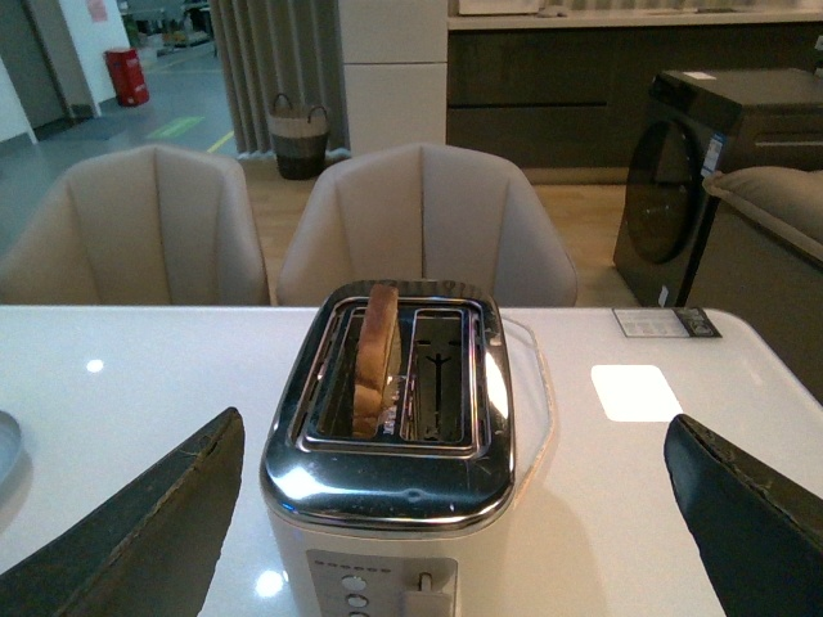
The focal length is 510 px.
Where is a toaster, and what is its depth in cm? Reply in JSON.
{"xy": [392, 521], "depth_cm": 26.6}
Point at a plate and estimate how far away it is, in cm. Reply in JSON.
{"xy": [9, 429], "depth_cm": 57.1}
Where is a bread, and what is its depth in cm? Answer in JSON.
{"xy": [378, 346], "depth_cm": 34.0}
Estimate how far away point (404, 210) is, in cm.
91.1
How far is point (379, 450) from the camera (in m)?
0.30
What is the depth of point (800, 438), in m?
0.56
